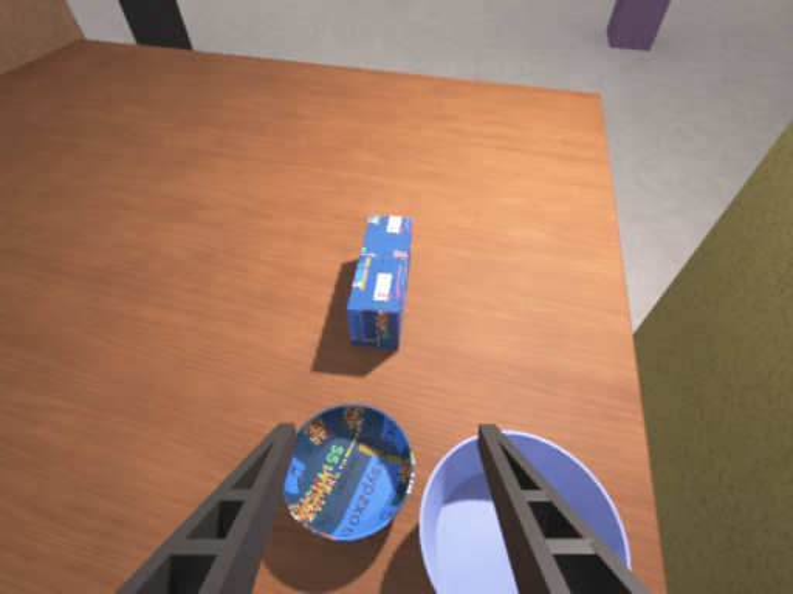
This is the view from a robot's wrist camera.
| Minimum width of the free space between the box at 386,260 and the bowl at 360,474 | 6 centimetres |
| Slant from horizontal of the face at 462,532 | 0 degrees |
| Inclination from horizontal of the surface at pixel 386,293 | 0 degrees |
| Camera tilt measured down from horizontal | 49 degrees |
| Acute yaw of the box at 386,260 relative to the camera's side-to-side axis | 83 degrees |
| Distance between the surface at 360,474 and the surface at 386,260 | 17 centimetres |
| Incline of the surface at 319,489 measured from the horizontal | 0 degrees |
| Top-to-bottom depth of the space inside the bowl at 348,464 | 2 centimetres |
